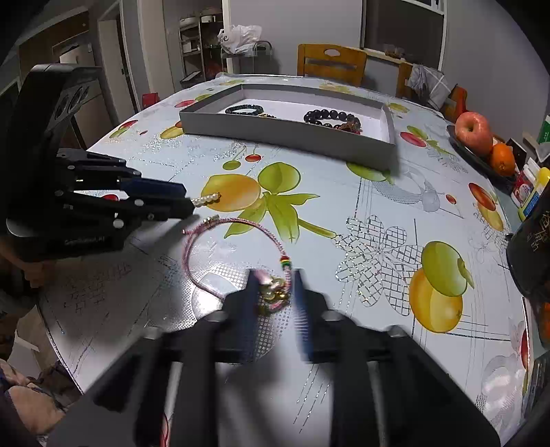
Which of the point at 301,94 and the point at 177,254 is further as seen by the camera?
the point at 301,94

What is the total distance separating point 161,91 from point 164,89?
0.216ft

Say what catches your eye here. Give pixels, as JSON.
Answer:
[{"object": "pink bracelet", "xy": [206, 261]}]

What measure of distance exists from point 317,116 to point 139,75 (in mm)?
2620

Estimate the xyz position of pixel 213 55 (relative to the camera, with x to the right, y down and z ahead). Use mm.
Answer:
(-723, -2087, 1901)

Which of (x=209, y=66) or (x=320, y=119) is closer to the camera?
(x=320, y=119)

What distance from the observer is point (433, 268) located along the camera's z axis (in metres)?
0.130

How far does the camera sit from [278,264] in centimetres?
13.9

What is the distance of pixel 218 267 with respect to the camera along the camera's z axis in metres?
0.139

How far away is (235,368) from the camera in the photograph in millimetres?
95

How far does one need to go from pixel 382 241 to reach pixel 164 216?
167 mm

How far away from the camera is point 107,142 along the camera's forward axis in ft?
1.068

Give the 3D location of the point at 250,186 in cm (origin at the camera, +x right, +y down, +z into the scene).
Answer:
(-2.1, -3.7, 19.5)

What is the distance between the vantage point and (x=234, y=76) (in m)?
0.611

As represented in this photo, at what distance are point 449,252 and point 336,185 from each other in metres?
0.128

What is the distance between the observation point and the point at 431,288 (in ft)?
0.392

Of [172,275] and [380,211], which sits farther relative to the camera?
[380,211]

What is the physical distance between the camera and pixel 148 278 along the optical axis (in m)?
0.131
